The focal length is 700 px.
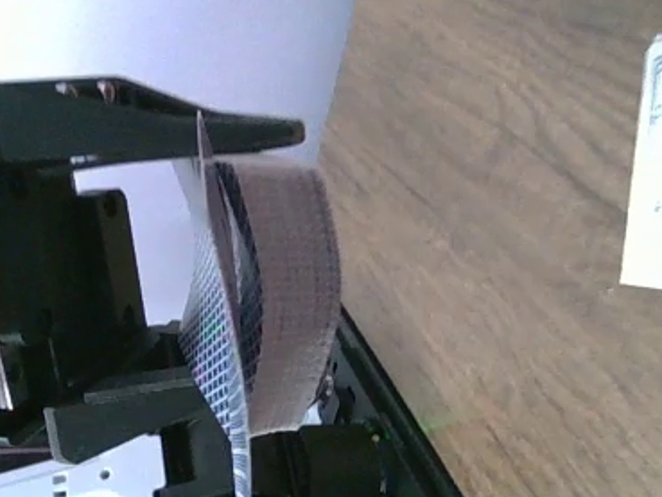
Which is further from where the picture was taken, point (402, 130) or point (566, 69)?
point (402, 130)

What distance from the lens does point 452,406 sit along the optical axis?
416mm

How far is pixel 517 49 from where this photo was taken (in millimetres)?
383

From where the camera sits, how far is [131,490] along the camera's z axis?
390 millimetres

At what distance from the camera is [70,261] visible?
0.680 ft

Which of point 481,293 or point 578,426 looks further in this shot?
point 481,293

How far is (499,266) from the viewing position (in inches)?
15.14

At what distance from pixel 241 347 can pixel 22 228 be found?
7.9 cm

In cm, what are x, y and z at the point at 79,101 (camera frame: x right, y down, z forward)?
(-6.2, -3.7, 17.0)

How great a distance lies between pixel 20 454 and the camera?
43.0 cm

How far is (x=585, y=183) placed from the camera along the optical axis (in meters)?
0.33

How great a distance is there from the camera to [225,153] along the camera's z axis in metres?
0.18

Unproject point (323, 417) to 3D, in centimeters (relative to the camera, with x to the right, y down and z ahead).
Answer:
(-0.6, 13.4, 55.3)

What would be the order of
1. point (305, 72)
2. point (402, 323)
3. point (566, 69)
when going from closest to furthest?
point (566, 69)
point (402, 323)
point (305, 72)

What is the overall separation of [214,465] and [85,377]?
7.84 inches

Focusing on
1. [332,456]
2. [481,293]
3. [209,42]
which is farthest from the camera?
[209,42]

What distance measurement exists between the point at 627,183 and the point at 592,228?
25 mm

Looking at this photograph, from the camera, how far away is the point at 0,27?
538 millimetres

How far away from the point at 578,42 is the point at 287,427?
0.855 feet

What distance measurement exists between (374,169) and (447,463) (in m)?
0.22

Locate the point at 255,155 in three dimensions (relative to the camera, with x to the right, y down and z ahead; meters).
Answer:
(-0.018, -0.022, 0.166)

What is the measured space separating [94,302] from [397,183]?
30.0 cm

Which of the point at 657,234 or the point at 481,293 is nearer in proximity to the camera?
the point at 657,234
